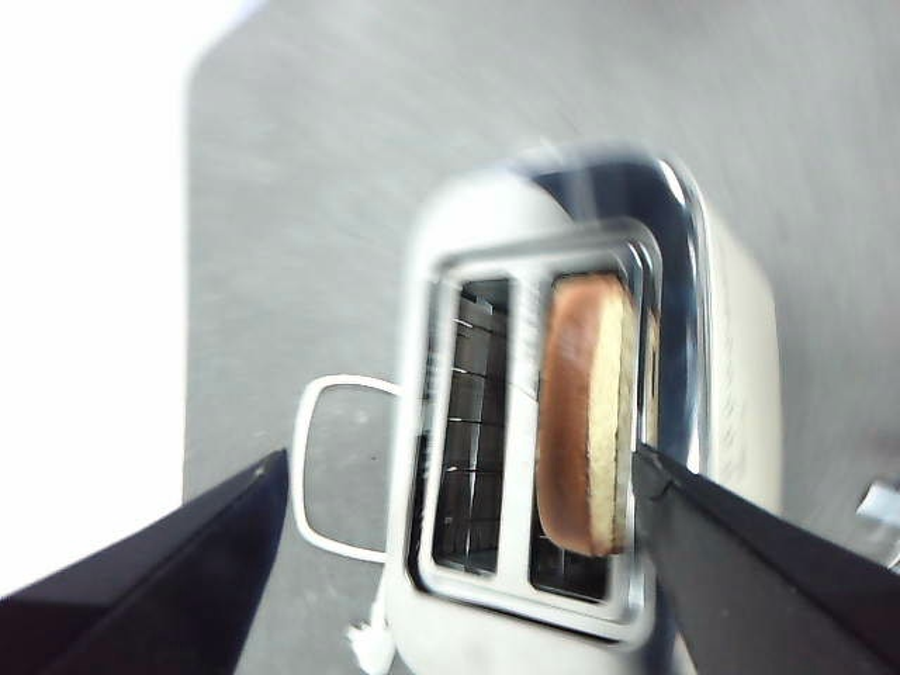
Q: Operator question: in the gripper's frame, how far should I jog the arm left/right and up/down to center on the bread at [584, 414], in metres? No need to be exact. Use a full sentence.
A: The sideways and vertical offset from the gripper's axis to the bread at [584, 414] is 0.05 metres to the right and 0.04 metres down.
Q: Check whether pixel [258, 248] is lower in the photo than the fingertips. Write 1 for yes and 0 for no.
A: 0.
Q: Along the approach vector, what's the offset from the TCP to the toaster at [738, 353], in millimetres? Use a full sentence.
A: The fingertips would draw level with the toaster at [738, 353] after a forward move of 166 millimetres.
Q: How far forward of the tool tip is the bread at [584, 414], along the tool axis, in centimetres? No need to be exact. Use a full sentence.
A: Ignoring sideways offset, the bread at [584, 414] is ahead of the fingertips along the gripper's axis by 10 centimetres.
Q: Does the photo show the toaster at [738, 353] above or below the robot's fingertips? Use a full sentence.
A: The toaster at [738, 353] appears above the robot's fingertips in the photo.
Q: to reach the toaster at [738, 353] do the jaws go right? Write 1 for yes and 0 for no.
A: 1
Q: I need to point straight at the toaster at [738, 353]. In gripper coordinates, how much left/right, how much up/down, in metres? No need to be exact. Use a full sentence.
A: The in-plane displacement from the gripper axis to the toaster at [738, 353] amounts to 0.13 metres to the right and 0.04 metres down.
